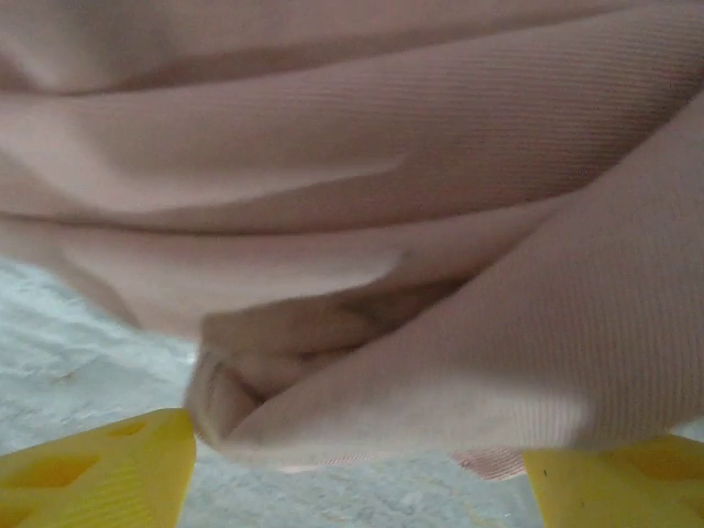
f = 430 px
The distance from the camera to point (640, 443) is 7.1 centimeters.
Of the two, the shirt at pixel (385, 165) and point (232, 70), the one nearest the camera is the shirt at pixel (385, 165).
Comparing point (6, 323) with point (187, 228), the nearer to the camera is point (187, 228).
